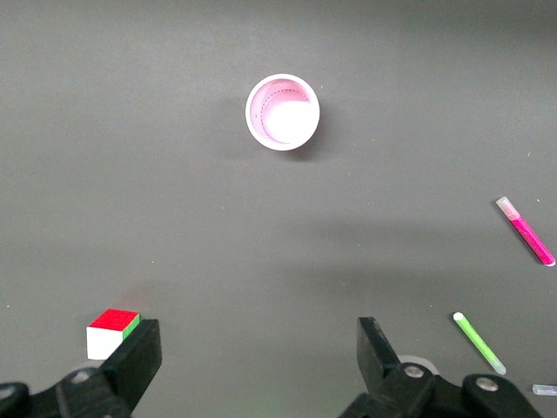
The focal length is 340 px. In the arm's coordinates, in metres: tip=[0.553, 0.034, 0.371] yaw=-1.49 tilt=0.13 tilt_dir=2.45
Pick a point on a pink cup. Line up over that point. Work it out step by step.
Pink cup: at (283, 104)
Spot straight below the gripper: (296, 209)
Error right in the image ≈ -0.017 m
Error up in the image ≈ 0.156 m
Image right, in the arm's axes = (cos(yaw), sin(yaw)) = (cos(-1.49), sin(-1.49)) = (0.081, -0.997)
Image up, in the arm's axes = (-sin(yaw), cos(yaw)) = (0.997, 0.081)
Move = error right * image right + error up * image up = -0.017 * (0.081, -0.997) + 0.156 * (0.997, 0.081) = (0.154, 0.030) m
Goal = tip + move = (0.553, 0.034) + (0.154, 0.030) = (0.707, 0.064) m
Distance to move = sqrt(0.154^2 + 0.030^2) = 0.157 m
Lined up already (within 0.02 m)? 0.157 >= 0.02, so no
